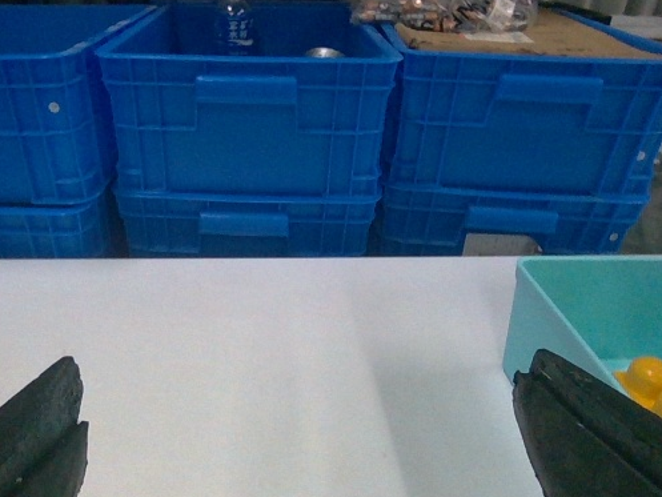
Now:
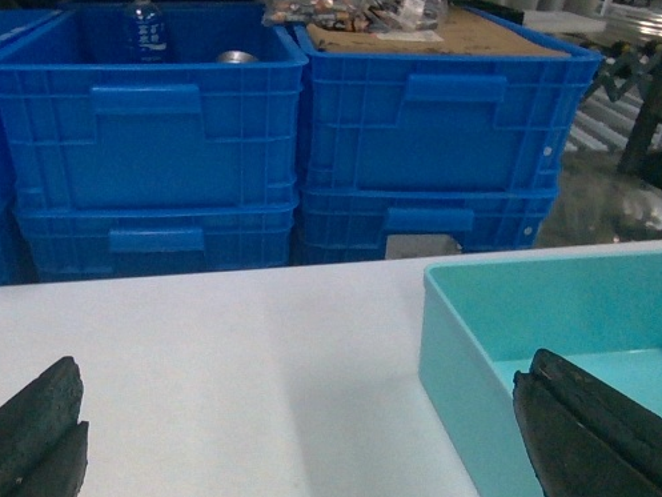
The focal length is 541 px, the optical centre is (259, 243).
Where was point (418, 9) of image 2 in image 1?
[508, 11]
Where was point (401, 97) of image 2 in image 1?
[491, 97]
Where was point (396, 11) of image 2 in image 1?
[485, 12]
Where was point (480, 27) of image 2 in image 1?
[571, 29]
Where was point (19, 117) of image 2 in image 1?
[127, 103]
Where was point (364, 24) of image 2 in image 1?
[452, 24]
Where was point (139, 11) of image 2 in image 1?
[230, 7]
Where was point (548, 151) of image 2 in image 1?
[641, 155]
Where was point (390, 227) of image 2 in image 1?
[470, 225]
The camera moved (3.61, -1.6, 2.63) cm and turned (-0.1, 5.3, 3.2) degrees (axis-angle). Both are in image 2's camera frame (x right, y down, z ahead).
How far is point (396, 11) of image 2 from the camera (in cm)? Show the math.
In image 1: (485, 12)
Lens distortion: small
Without the rotation = (485, 12) rotated by (0.1, -5.3, -3.2) degrees = (416, 8)
Parallax in x = 416 − 396 = 20 px
Pixels from centre = 416 − 259 = 157 px
Depth = (focal length × move right − pixels from centre × move ahead) ÷ parallax = (541 × 3.61 − 157 × 2.63) ÷ 20 = (1953.01 − 412.91) ÷ 20 = 1540.1 ÷ 20 = 77.0 cm
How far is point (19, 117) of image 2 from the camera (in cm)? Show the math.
In image 1: (127, 103)
Lens distortion: small
Without the rotation = (127, 103) rotated by (0.1, -5.3, -3.2) degrees = (65, 107)
Parallax in x = 65 − 19 = 46 px
Pixels from centre = 65 − 259 = -194 px
Depth = (focal length × move right − pixels from centre × move ahead) ÷ parallax = (541 × 3.61 − (-194) × 2.63) ÷ 46 = (1953.01 − (-510.22)) ÷ 46 = 2463.23 ÷ 46 = 53.5 cm
